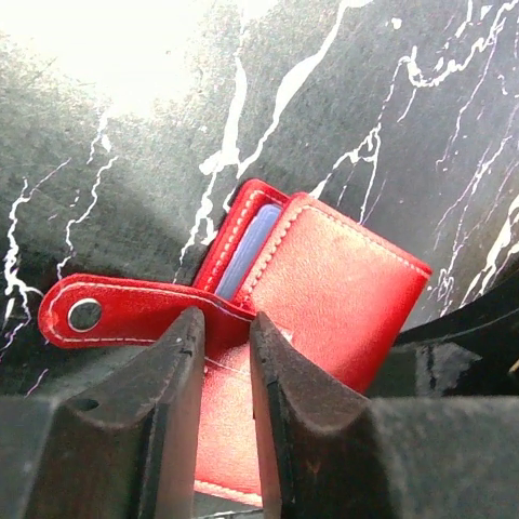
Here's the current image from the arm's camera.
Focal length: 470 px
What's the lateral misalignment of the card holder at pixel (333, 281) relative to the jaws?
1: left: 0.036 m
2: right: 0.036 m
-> 2
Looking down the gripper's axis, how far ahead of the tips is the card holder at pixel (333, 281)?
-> 0.013 m.
